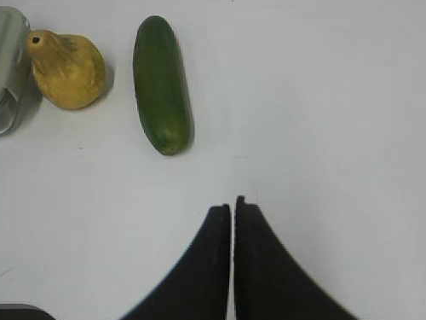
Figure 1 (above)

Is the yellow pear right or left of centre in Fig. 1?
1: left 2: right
1
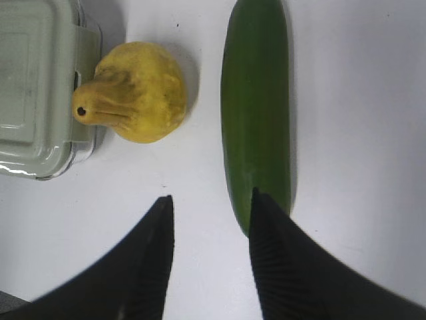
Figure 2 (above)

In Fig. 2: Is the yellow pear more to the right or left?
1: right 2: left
2
